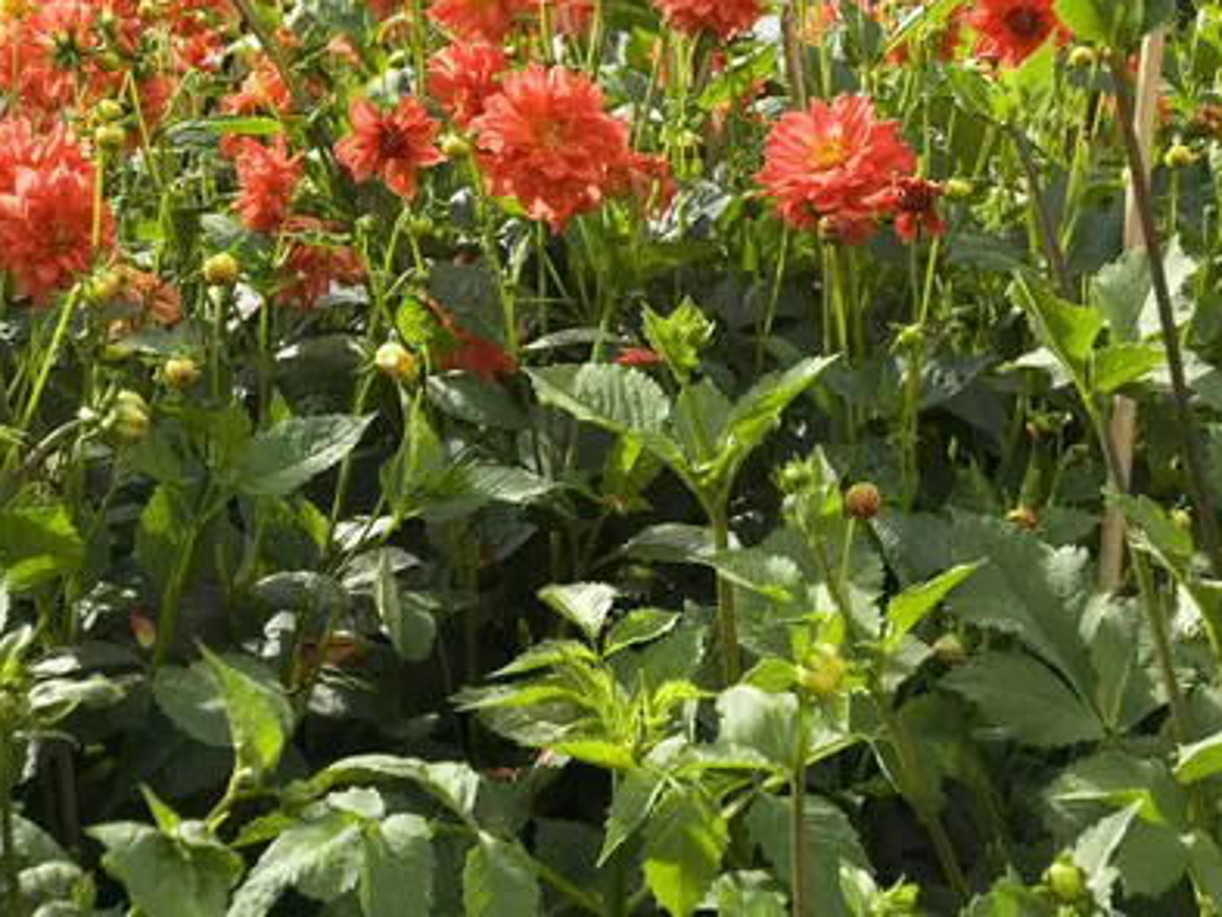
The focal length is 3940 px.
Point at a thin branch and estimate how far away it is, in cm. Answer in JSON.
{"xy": [1170, 327], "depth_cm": 234.9}
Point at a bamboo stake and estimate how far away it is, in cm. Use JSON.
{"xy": [1133, 240], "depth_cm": 284.5}
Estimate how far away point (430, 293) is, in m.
2.869
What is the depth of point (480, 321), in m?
2.857
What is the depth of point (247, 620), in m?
2.647
